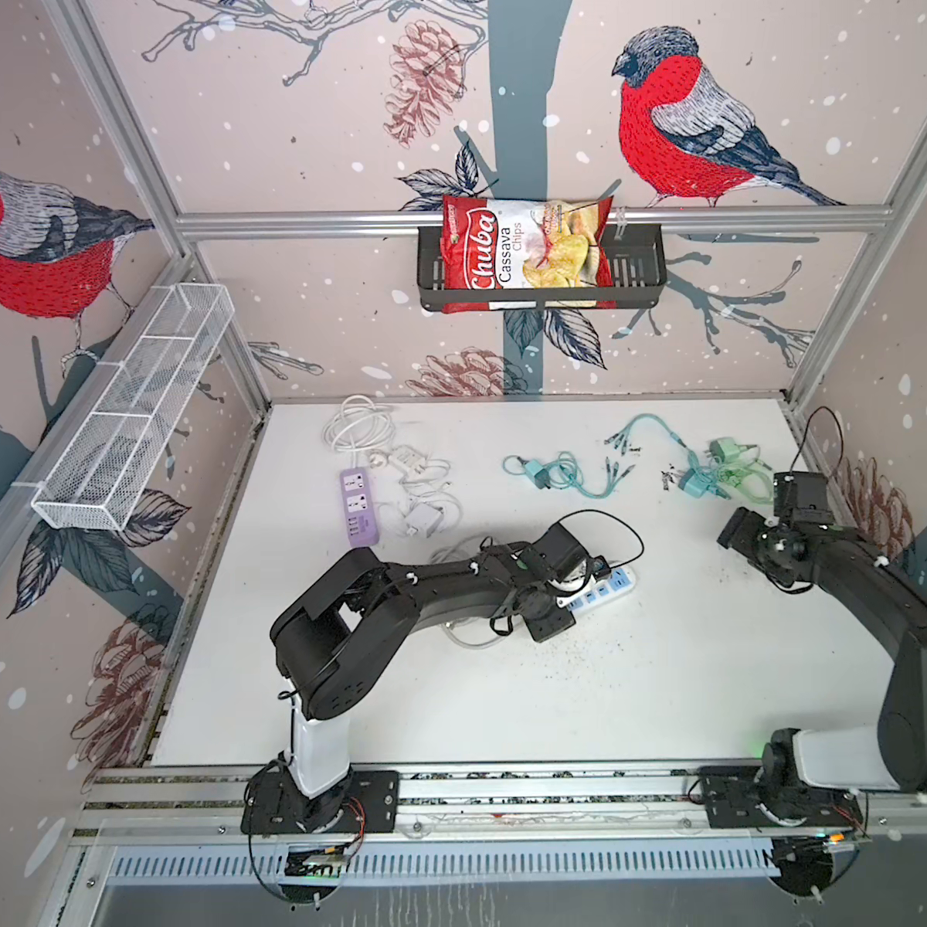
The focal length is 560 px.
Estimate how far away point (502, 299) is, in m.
0.919
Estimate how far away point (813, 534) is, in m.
0.640
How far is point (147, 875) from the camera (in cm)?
69.8
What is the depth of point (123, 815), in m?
0.744
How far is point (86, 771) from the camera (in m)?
0.754
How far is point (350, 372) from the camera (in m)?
1.240
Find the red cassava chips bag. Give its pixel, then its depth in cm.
(487, 242), 90.7 cm
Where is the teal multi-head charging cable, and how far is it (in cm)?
(620, 440), 116.3 cm
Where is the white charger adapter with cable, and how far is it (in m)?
(430, 507), 1.034 m
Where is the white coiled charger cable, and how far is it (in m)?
(367, 426), 1.187 m
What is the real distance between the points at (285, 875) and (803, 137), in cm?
128.6
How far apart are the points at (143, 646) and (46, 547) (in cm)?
25.2
